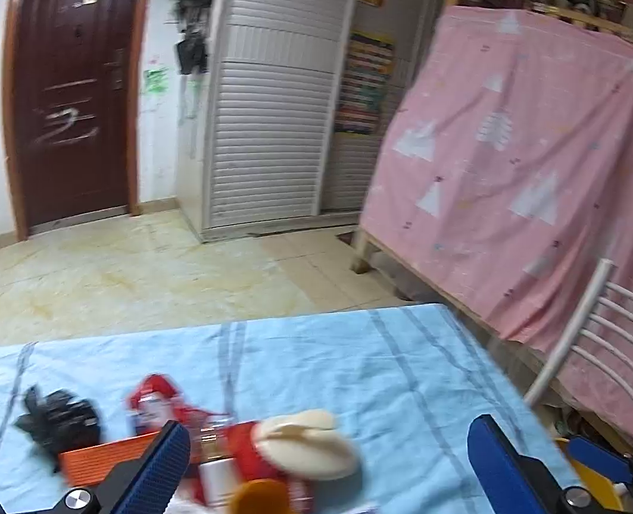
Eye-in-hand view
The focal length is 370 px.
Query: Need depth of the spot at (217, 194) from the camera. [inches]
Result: 77.1 inches
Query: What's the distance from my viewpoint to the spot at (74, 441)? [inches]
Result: 7.0 inches
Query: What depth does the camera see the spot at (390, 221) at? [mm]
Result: 1703 millimetres
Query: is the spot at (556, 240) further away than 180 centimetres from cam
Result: No
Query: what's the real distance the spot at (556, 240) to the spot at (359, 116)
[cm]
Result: 151.2 centimetres
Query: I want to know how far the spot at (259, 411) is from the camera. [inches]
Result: 10.4 inches
